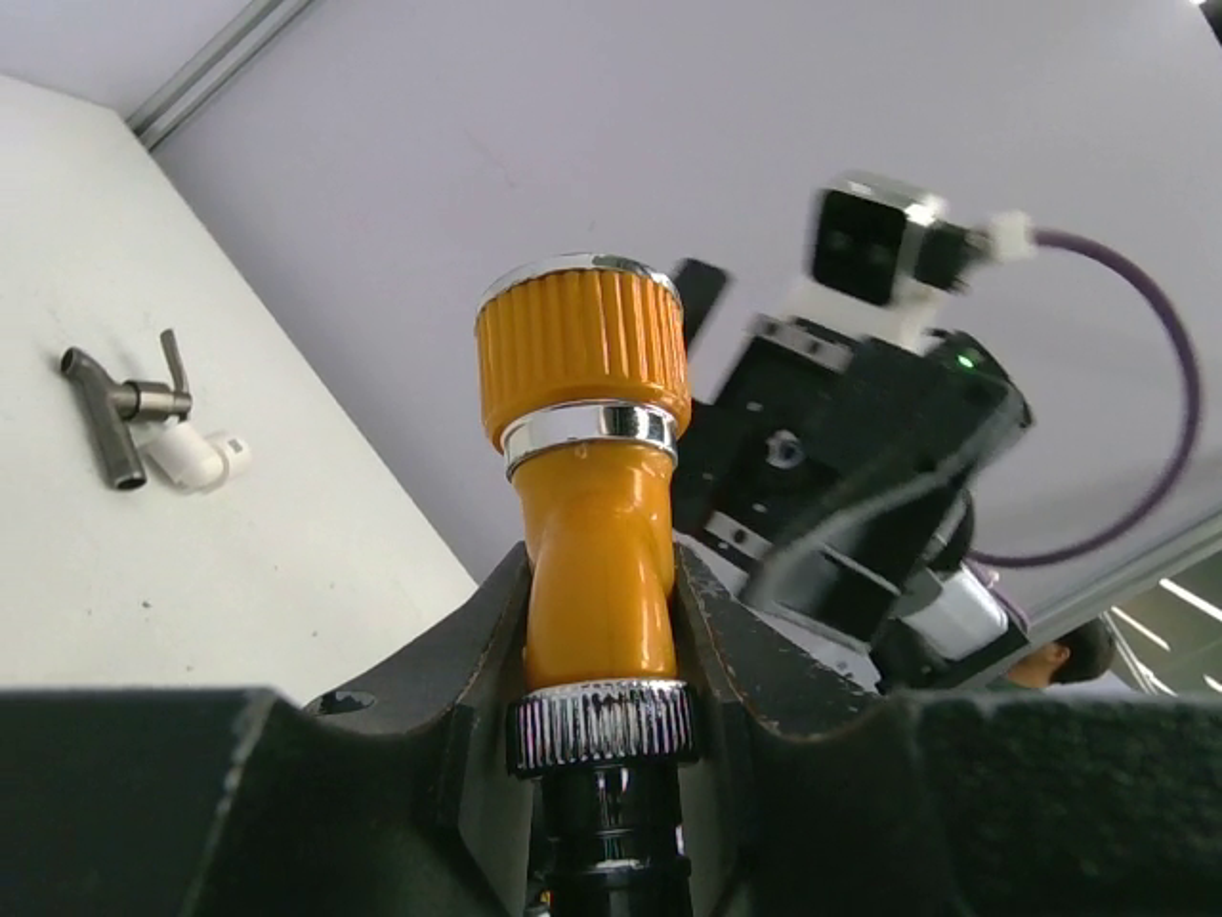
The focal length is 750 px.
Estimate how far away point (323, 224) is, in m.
0.819
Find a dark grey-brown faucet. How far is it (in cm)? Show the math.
Position in the image: (111, 402)
Endpoints: (90, 422), (189, 393)
Span in pixels = sqrt((189 - 90)**2 + (422 - 393)**2) = 103 px
Real span ~ 6.9 cm
Distance = focal length * real span / span in pixels = 750 * 6.9 / 103 = 50.2 cm
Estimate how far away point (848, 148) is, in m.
0.749
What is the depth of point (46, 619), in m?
0.394
